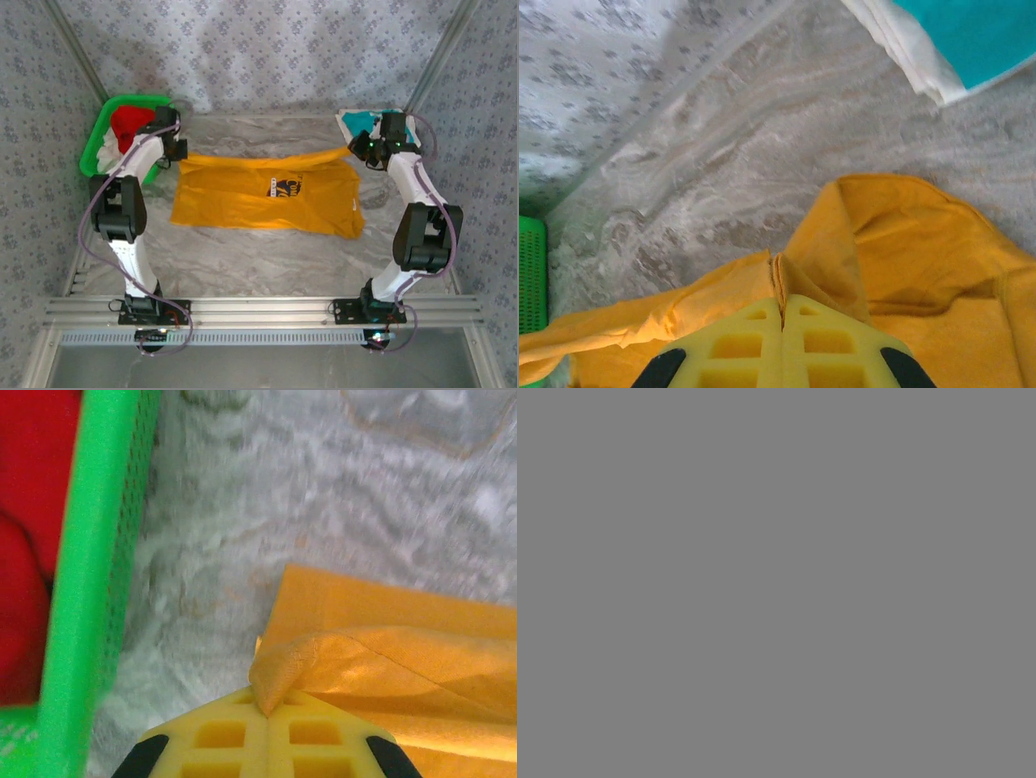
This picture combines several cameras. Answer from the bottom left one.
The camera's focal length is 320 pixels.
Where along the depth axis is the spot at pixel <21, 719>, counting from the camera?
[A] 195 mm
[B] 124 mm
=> [B] 124 mm
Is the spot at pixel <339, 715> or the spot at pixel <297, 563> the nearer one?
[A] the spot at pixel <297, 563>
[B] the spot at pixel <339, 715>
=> [B] the spot at pixel <339, 715>
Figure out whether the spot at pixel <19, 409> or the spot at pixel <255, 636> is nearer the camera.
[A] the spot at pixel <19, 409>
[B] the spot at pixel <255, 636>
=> [A] the spot at pixel <19, 409>
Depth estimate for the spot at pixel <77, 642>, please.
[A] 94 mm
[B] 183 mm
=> [A] 94 mm
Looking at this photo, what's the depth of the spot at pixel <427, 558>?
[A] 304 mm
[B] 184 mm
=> [B] 184 mm
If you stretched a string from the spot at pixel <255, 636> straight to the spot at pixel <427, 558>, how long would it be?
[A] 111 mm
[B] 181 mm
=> [A] 111 mm
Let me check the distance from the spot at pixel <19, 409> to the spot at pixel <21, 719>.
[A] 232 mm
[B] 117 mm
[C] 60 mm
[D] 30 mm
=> [B] 117 mm
